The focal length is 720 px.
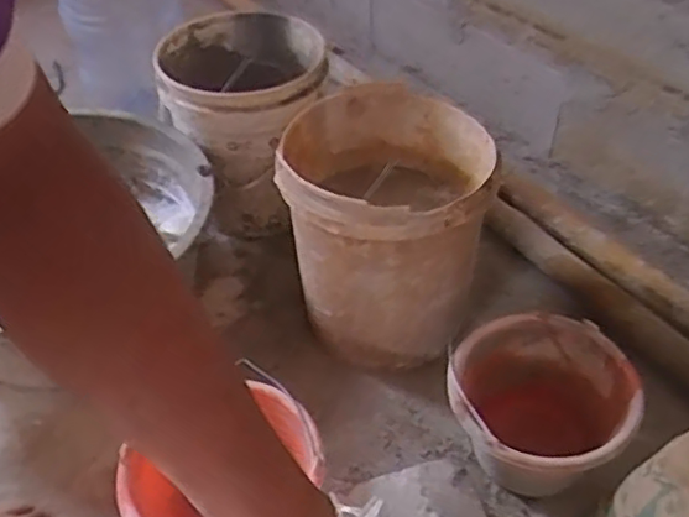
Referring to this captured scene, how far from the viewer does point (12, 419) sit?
41.78 inches

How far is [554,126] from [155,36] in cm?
76.1

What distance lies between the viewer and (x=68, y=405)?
1.056 m

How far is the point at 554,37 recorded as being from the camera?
45.39 inches

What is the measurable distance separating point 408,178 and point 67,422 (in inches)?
24.32

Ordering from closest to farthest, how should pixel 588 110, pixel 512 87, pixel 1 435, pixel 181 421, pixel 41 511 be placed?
pixel 181 421
pixel 41 511
pixel 1 435
pixel 588 110
pixel 512 87

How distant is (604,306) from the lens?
1.088 meters

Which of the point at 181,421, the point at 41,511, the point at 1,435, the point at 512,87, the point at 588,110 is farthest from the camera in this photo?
the point at 512,87

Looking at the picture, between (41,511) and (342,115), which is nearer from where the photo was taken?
(41,511)

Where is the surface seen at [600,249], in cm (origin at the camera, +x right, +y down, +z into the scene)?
(39.5, -1.4, 110.4)

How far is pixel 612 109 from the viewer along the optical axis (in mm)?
1109

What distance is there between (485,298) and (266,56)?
1.842 ft

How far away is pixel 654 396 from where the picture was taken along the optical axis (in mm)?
1030

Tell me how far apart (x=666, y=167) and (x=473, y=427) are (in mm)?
543

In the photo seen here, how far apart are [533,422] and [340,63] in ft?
3.129

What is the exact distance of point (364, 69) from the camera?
5.138 feet

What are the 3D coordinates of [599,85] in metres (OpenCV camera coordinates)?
(0.392, -0.266, 1.100)

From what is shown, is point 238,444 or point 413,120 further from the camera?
point 413,120

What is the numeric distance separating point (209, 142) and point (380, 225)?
1.543 ft

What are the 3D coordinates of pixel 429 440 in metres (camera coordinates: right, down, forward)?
(0.120, 0.256, 1.005)

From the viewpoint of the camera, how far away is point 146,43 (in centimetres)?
136.2

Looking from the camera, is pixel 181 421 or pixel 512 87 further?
pixel 512 87

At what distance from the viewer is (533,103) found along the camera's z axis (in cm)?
125.9
